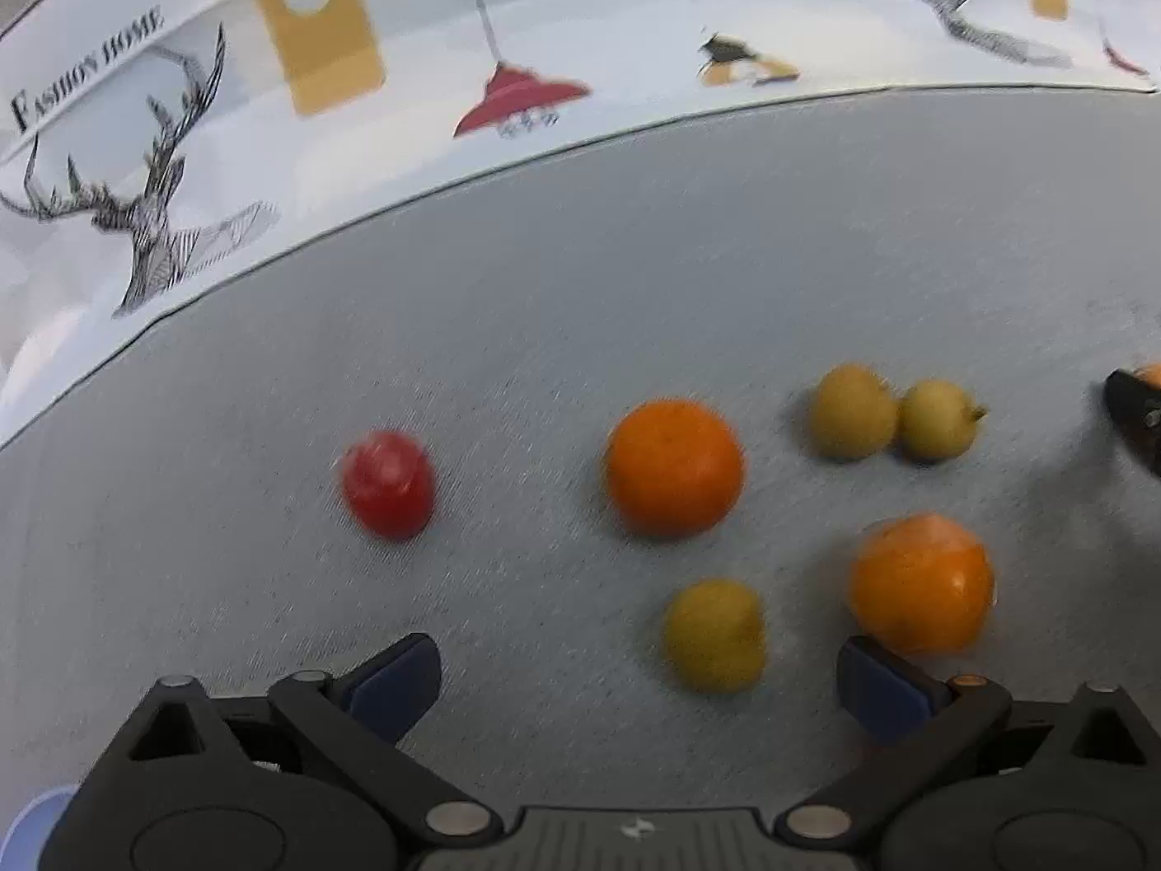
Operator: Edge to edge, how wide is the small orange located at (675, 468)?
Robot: 1.4 inches
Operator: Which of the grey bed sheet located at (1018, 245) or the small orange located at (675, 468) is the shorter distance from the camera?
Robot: the small orange
